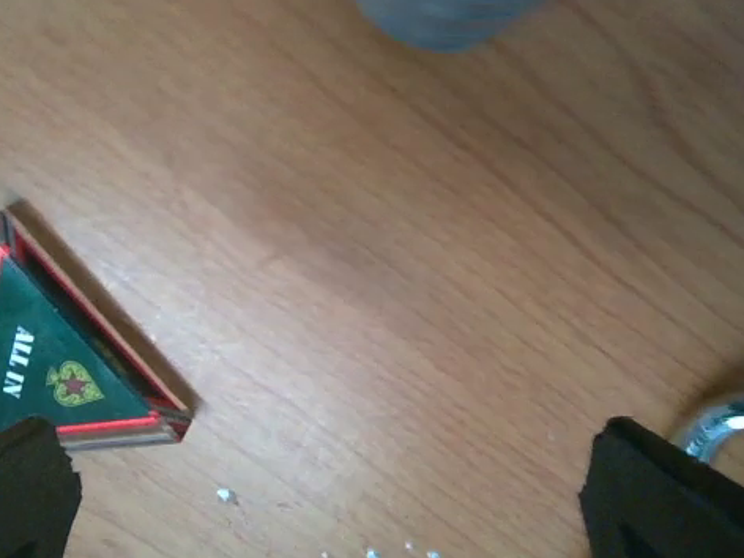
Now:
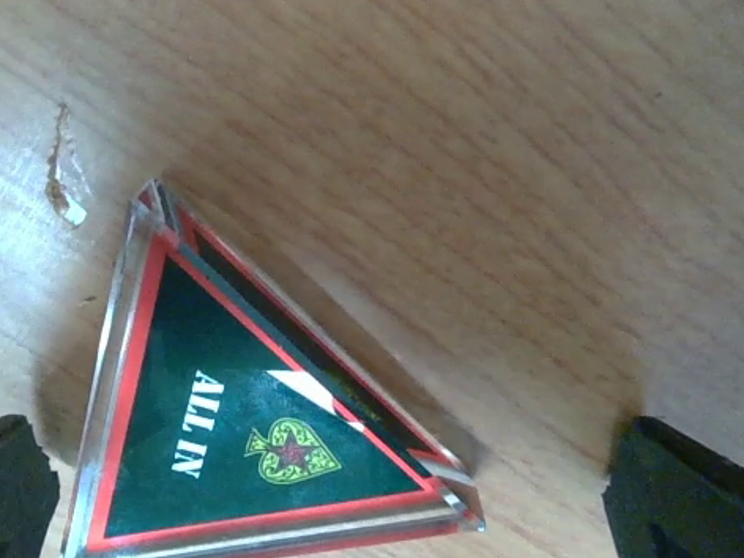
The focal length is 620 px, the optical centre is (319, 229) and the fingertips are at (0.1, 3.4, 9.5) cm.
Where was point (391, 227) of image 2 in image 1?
[130, 242]
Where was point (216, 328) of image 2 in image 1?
[29, 301]
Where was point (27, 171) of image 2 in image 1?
out of view
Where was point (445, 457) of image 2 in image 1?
[170, 399]
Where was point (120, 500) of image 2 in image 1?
out of view
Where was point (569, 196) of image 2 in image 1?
[226, 223]
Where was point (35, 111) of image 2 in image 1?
out of view
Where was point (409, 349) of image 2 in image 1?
[146, 323]
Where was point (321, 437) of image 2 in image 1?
[91, 376]
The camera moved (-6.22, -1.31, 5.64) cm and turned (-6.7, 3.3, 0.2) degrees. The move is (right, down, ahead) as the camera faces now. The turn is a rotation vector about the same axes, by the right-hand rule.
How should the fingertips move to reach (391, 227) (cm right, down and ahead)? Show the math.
In image 1: (130, 242)
Lens distortion: small
Without the rotation = (130, 242) rotated by (6.7, -3.3, -0.2) degrees = (89, 170)
Shift in x = 89 − 391 = -302 px
Pixels from centre = 89 − 319 = -230 px
Depth = (focal length × move right − pixels from centre × move ahead) ÷ shift = (620 × (-6.22) − (-230) × 5.64) ÷ (-302) = (-3856.4 − (-1297.2)) ÷ (-302) = -2559.2 ÷ (-302) = 8.5 cm
Right of the camera = (x − centre x) × depth ÷ focal length = (391 − 319) × 8.5 ÷ 620 = 1.0 cm
Down from the camera = (y − centre y) × depth ÷ focal length = (227 − 229) × 8.5 ÷ 620 = 0.0 cm
From the fingertips = (right, down, depth) − fingertips = (1.0, 0.0, 8.5) − (0.1, 3.4, 9.5) = (0.9, -3.4, -1.0) cm
Would the fingertips close on that exact spot? no
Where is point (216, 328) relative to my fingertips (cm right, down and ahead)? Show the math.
In image 1: (29, 301)
Lens distortion: small
Without the rotation = (29, 301) rotated by (6.7, -3.3, -0.2) degrees = (-13, 230)
Shift in x = -13 − 216 = -229 px
Pixels from centre = -13 − 319 = -332 px
Depth = (focal length × move right − pixels from centre × move ahead) ÷ shift = (620 × (-6.22) − (-332) × 5.64) ÷ (-229) = (-3856.4 − (-1872.48)) ÷ (-229) = -1983.92 ÷ (-229) = 8.7 cm
Right of the camera = (x − centre x) × depth ÷ focal length = (216 − 319) × 8.7 ÷ 620 = -1.4 cm
Down from the camera = (y − centre y) × depth ÷ focal length = (328 − 229) × 8.7 ÷ 620 = 1.4 cm
From the fingertips = (right, down, depth) − fingertips = (-1.4, 1.4, 8.7) − (0.1, 3.4, 9.5) = (-1.5, -2.0, -0.8) cm
Would the fingertips close on that exact spot? no
